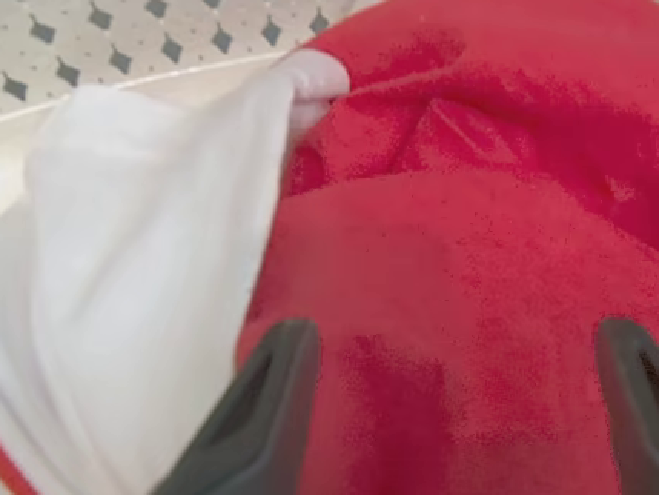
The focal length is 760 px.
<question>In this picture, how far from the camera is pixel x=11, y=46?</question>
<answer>171 millimeters</answer>
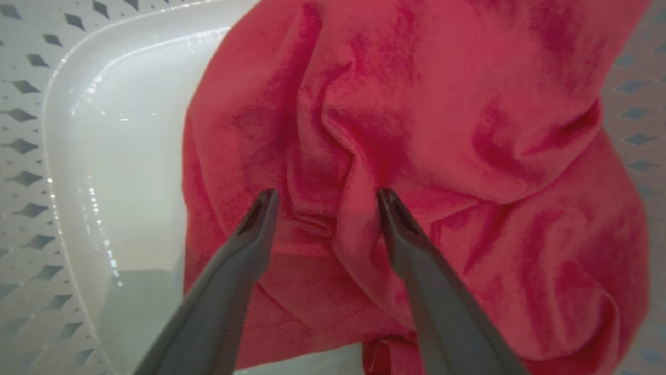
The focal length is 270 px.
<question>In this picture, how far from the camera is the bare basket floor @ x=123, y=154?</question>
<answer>117 millimeters</answer>
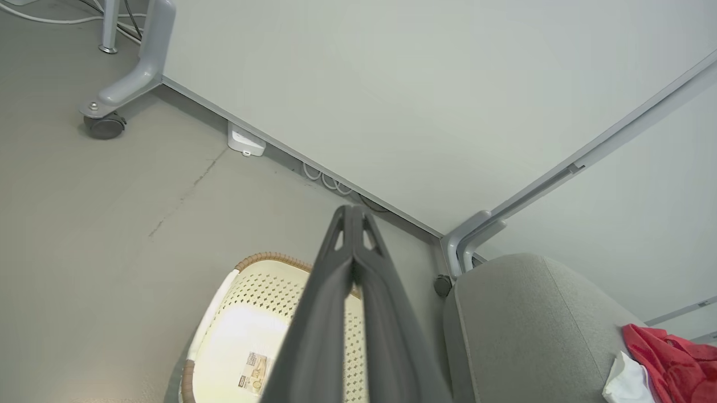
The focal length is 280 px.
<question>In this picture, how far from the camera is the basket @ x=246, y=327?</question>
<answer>471 millimeters</answer>
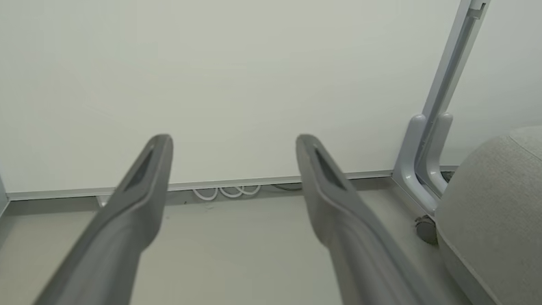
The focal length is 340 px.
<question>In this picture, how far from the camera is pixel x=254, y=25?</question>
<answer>592 millimeters</answer>
